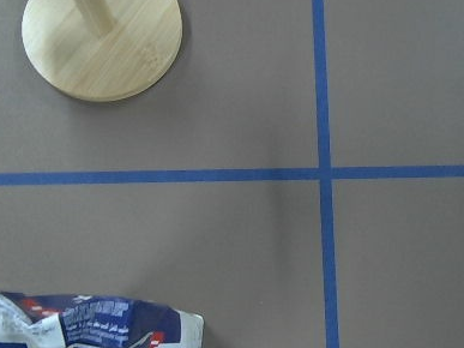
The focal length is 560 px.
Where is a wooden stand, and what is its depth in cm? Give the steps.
Position in the image: (101, 19)
Opposite edges: (22, 28), (181, 28)
Size in the image = 181 - 22 = 159 px
Real size: about 12.8 cm
Depth = focal length * real size / size in the image = 560 * 12.8 / 159 = 45.1 cm
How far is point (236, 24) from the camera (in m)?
0.472
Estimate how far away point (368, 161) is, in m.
0.457
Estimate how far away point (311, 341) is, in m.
0.429
